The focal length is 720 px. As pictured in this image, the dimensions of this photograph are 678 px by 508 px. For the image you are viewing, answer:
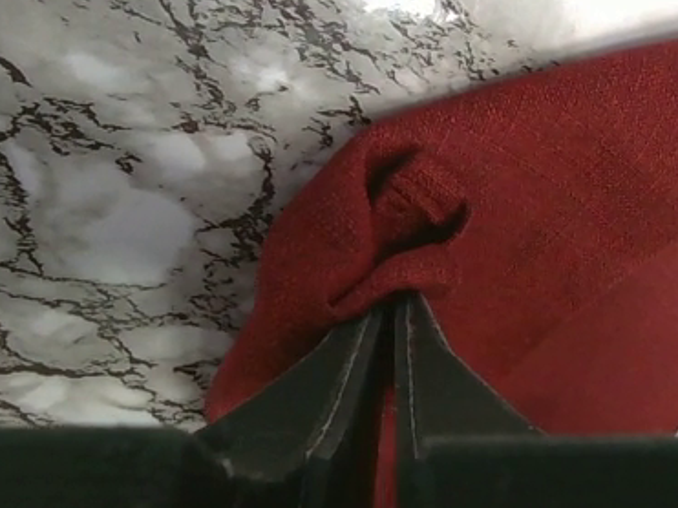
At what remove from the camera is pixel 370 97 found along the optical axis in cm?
14.8

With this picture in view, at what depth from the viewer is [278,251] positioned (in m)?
0.14

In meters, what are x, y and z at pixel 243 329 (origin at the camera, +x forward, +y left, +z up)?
(0.157, 0.020, -0.016)

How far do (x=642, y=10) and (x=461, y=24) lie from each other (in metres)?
0.06

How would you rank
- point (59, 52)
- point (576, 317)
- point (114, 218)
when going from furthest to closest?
point (576, 317)
point (114, 218)
point (59, 52)

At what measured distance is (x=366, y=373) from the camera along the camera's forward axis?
10.1cm

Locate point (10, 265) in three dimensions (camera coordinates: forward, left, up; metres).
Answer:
(0.131, 0.057, -0.002)

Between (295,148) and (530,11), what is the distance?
63 mm

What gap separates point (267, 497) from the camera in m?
0.05

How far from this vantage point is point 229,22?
125 mm

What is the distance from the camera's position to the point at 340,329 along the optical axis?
0.12m

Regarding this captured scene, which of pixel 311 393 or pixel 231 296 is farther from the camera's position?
pixel 231 296

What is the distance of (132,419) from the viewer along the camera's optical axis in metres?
0.17

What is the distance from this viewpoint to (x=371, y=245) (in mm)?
144

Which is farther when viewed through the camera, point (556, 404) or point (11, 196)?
point (556, 404)

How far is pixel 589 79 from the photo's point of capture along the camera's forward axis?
164 millimetres

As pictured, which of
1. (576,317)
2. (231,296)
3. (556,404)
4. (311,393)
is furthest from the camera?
(556,404)

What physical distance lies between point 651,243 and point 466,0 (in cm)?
9.6

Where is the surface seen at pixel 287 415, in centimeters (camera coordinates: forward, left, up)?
(8.6, 0.6, -1.9)

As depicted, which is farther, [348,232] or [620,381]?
[620,381]

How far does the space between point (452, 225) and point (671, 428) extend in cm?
21.6

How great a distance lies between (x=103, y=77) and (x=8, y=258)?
0.119 ft

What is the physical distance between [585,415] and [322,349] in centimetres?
19.4
